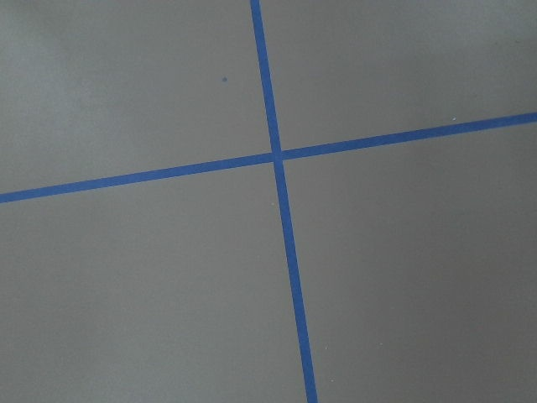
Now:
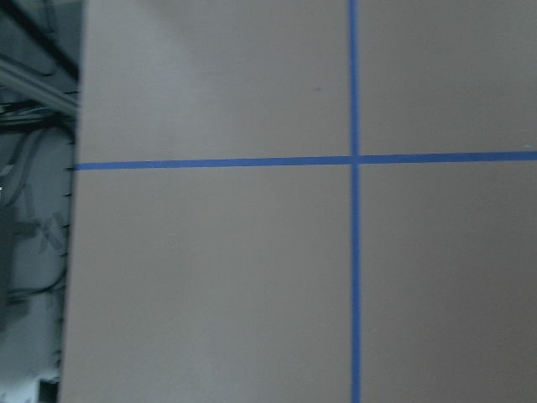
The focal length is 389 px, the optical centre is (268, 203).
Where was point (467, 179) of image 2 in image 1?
[399, 162]
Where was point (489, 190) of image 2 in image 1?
[423, 171]
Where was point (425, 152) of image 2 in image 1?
[352, 138]
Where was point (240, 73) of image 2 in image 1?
[127, 69]
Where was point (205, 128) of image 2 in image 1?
[93, 139]
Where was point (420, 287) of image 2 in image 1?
[369, 288]
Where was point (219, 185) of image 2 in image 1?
[121, 208]
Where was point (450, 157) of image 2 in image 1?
[379, 141]
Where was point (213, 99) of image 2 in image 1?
[98, 103]
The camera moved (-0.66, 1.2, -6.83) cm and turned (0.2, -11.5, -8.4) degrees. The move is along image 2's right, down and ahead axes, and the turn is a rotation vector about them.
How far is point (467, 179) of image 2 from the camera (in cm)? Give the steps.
Same point in image 1: (399, 162)
Lens distortion: small
Corrected for the turn = (399, 162) rotated by (-0.2, 11.5, 8.4) degrees = (498, 187)
Disparity in x = 498 - 467 = 31 px
Pixels from centre = 498 - 268 = 230 px
Depth = (focal length · move right - pixels from centre · move ahead) / disparity = (389 · (-0.66) - 230 · (-6.83)) / 31 = (-256.74 - (-1570.9)) / 31 = 1314.16 / 31 = 42.4 cm
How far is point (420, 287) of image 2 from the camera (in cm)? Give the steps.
Same point in image 1: (369, 288)
Lens distortion: small
Corrected for the turn = (369, 288) rotated by (-0.2, 11.5, 8.4) degrees = (443, 317)
Disparity in y = 317 - 287 = 30 px
Pixels from centre = 317 - 203 = 114 px
Depth = (focal length · move down - pixels from centre · move ahead) / disparity = (389 · 1.2 - 114 · (-6.83)) / 30 = (466.8 - (-778.62)) / 30 = 1245.42 / 30 = 41.5 cm
